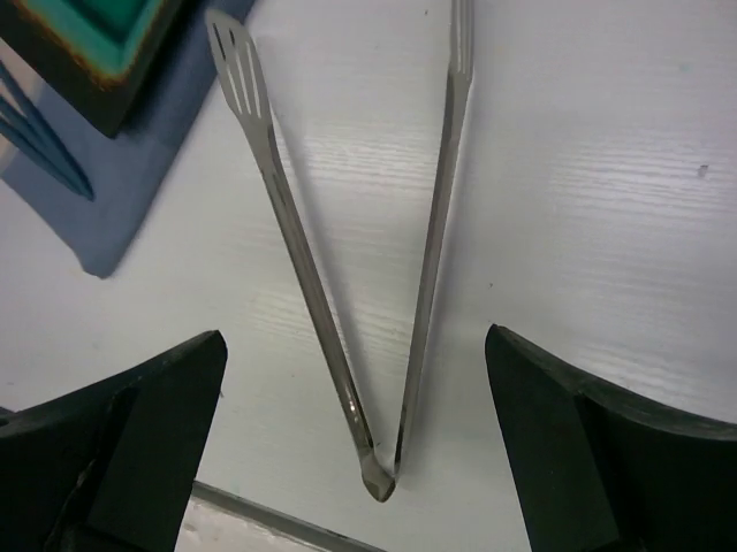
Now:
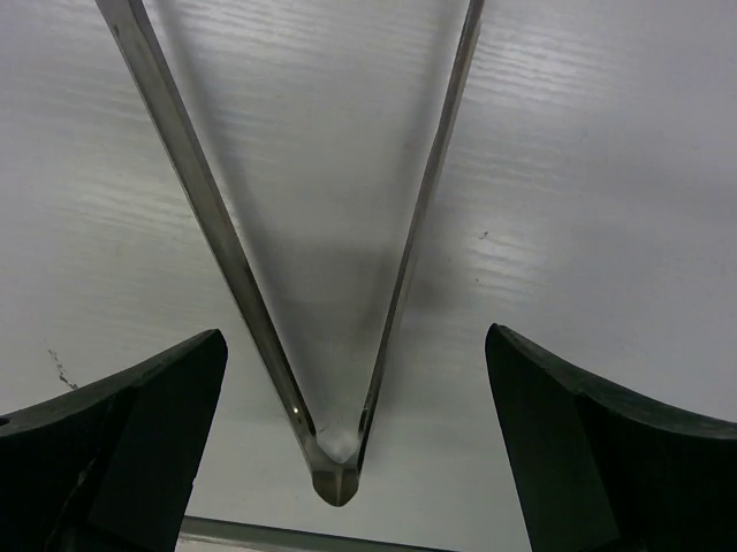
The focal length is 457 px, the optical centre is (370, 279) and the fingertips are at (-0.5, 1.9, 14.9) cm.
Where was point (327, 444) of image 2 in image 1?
[382, 457]
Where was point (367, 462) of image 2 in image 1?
[408, 468]
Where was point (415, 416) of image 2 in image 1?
[454, 436]
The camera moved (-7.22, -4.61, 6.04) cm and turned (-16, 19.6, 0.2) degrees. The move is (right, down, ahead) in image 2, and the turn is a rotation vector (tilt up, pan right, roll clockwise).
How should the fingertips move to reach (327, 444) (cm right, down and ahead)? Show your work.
Match in image 1: (382, 457)
Lens distortion: small
With the camera's turn undone = (382, 457) rotated by (16, -19.6, -0.2) degrees = (225, 325)
Shift in y = 325 - 444 = -119 px
Pixels from centre = 325 - 279 = 46 px
Depth = (focal length × move down - pixels from centre × move ahead) / shift = (457 × (-4.61) - 46 × 6.04) / (-119) = (-2106.77 - 277.84) / (-119) = -2384.61 / (-119) = 20.0 cm
Right of the camera = (x - centre x) × depth / focal length = (327 - 370) × 20.0 / 457 = -1.9 cm
Down from the camera = (y - centre y) × depth / focal length = (444 - 279) × 20.0 / 457 = 7.2 cm
From the fingertips = (right, down, depth) - fingertips = (-1.9, 7.2, 20.0) - (-0.5, 1.9, 14.9) = (-1.4, 5.3, 5.1) cm
If I closed now, would that point be between the fingertips? no
